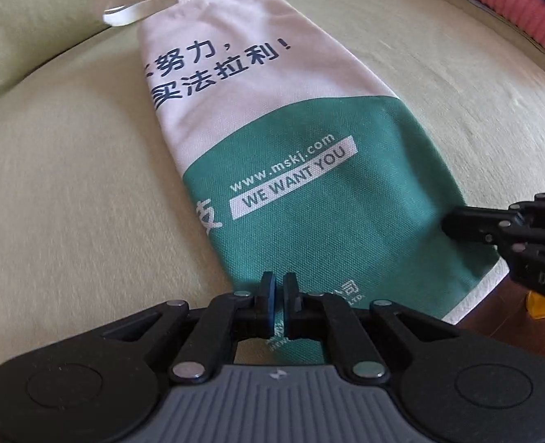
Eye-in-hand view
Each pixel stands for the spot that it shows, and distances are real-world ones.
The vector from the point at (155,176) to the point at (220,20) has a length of 16.9 cm.
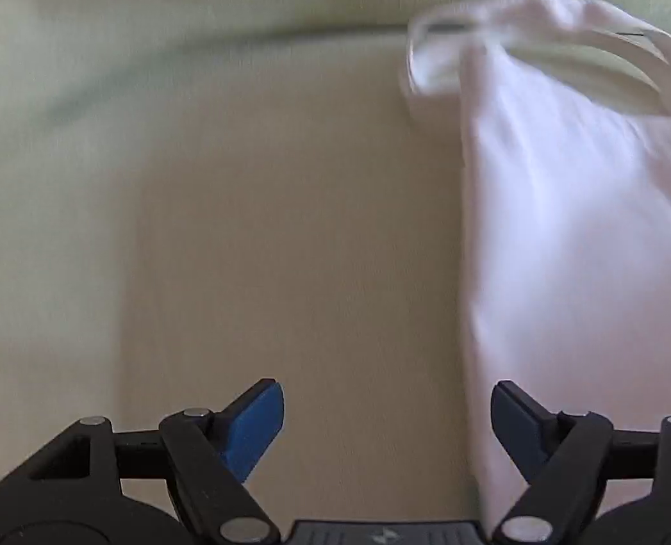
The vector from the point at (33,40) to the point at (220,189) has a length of 20.7 cm.
